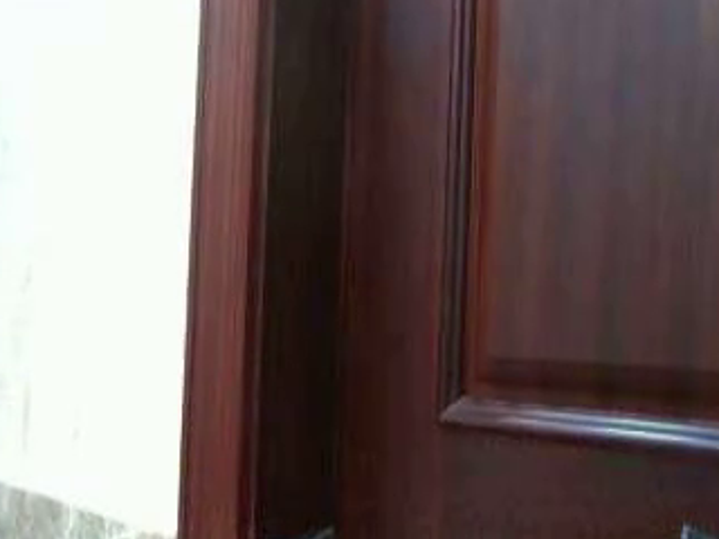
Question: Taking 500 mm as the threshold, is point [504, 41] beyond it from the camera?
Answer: yes

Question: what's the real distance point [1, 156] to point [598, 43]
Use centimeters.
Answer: 71.3 cm

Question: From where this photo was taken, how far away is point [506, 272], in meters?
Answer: 0.598 m

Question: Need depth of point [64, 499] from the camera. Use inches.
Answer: 30.8 in

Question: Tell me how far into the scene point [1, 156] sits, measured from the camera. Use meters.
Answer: 0.940 m

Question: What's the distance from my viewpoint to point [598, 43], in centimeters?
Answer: 56.0 cm

